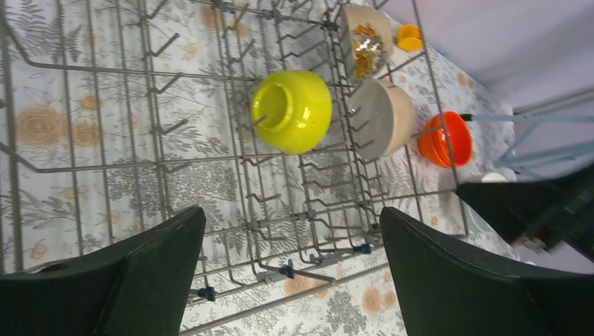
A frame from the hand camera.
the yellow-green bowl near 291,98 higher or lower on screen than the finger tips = higher
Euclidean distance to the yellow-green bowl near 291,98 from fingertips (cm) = 22.2
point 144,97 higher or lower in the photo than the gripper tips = higher
